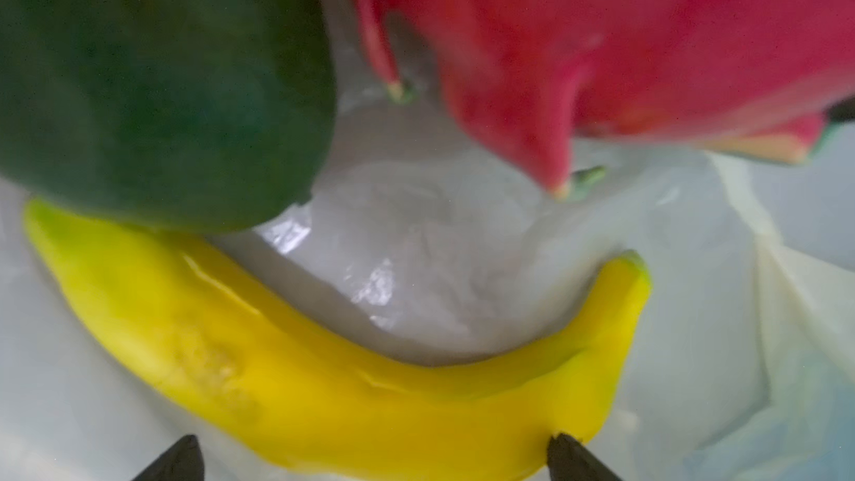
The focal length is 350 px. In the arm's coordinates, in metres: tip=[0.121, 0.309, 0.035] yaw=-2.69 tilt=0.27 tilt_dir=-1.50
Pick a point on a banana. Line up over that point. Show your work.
Banana: pixel (375, 399)
Spot straight below the gripper: (372, 448)
Error right in the image: about 0.001 m
Error up in the image: about 0.012 m
Image right, in the arm's axes = (cos(yaw), sin(yaw)) = (cos(-2.69), sin(-2.69)) = (-0.900, -0.436)
Image up, in the arm's axes = (-sin(yaw), cos(yaw)) = (0.436, -0.900)
Move = error right * image right + error up * image up = 0.001 * (-0.900, -0.436) + 0.012 * (0.436, -0.900) = (0.004, -0.011) m
Goal = tip + move = (0.121, 0.309) + (0.004, -0.011) = (0.125, 0.298) m
Distance to move = sqrt(0.004^2 + (-0.011)^2) = 0.012 m
Lined up before moving (within 0.02 m)? 0.012 < 0.02, so yes
